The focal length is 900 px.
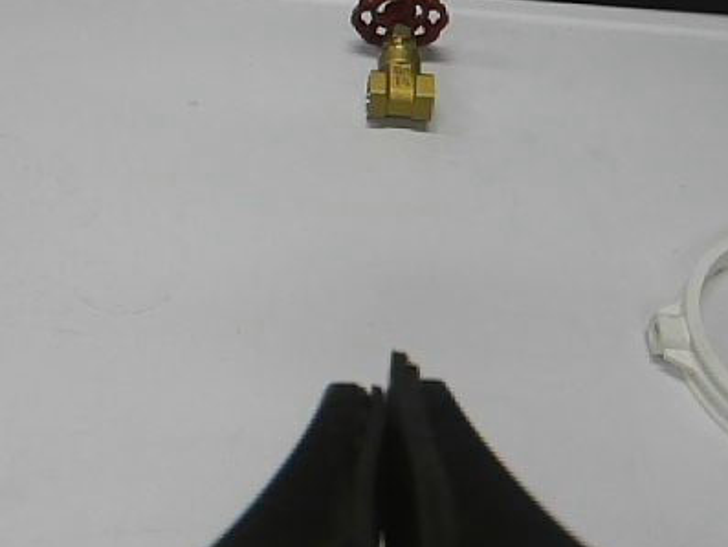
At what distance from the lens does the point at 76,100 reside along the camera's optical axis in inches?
18.04

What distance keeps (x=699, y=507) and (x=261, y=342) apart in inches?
7.28

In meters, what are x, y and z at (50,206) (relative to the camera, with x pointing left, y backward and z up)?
(0.143, -0.414, 0.031)

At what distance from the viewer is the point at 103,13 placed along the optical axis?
502 millimetres

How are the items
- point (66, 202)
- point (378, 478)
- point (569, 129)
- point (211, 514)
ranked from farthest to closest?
point (569, 129), point (66, 202), point (211, 514), point (378, 478)

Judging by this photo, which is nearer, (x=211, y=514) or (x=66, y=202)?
(x=211, y=514)

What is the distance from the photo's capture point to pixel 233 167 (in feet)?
1.444

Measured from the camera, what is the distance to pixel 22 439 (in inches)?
13.51

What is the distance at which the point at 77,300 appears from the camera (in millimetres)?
383

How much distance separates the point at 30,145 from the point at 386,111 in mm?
175

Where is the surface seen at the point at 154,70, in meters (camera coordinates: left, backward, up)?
(0.111, -0.477, 0.108)

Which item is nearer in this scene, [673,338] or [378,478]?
[378,478]

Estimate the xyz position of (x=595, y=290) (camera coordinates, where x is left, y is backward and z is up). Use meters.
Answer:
(-0.106, -0.412, -0.008)

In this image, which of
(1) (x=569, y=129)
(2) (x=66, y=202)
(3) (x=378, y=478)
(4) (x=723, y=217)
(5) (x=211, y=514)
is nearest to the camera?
(3) (x=378, y=478)

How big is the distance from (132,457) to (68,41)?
25.1 centimetres

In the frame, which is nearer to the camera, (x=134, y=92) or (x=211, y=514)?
(x=211, y=514)

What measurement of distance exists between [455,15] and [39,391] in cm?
32.3

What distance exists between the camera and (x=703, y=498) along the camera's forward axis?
35.2 cm

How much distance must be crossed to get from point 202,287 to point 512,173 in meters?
0.168

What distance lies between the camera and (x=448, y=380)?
376mm

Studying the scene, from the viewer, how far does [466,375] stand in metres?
0.378

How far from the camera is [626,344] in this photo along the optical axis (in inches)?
15.57

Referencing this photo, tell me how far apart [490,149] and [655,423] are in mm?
165
